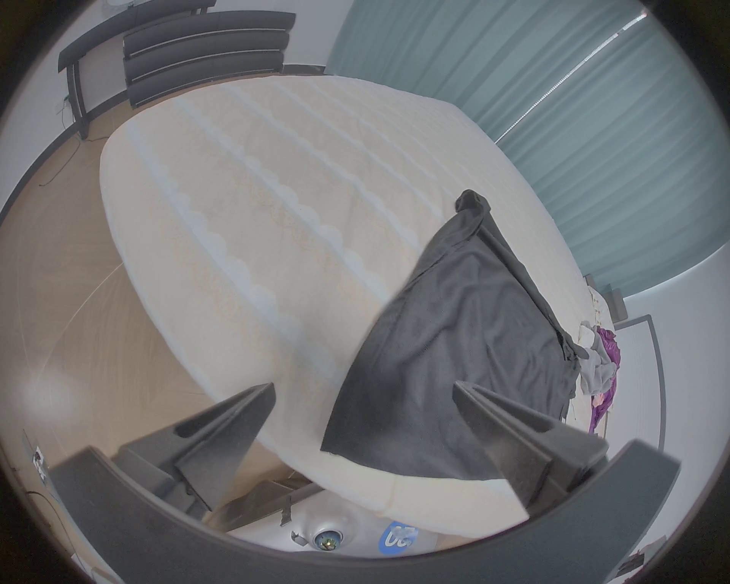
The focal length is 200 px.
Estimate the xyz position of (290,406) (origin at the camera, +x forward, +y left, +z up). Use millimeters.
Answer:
(118, 50, -78)

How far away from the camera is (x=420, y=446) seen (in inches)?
5.44

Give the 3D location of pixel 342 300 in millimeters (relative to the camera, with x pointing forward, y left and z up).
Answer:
(155, 18, -7)

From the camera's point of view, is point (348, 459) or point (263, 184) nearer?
point (348, 459)

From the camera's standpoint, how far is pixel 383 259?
185 mm

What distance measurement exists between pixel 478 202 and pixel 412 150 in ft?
0.493

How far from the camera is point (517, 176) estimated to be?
0.726 metres

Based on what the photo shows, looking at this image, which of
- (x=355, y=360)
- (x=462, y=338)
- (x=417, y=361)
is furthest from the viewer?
(x=462, y=338)

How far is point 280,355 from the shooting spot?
4.90 inches

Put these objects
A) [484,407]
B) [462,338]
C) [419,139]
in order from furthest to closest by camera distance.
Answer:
[419,139] > [462,338] > [484,407]

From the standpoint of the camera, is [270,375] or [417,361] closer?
[270,375]

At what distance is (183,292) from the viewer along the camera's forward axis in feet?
0.356

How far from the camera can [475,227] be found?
246 millimetres

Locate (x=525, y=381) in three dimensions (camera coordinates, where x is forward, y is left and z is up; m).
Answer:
(0.225, -0.239, -0.134)

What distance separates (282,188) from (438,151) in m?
0.363

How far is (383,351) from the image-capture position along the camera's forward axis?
0.153 metres

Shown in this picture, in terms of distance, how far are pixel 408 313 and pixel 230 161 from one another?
0.748 feet

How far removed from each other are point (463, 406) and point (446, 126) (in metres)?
0.748

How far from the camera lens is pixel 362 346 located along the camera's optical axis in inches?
5.86

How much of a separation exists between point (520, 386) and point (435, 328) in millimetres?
187

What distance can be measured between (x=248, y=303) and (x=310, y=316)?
4.5cm

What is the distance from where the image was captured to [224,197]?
0.137 m
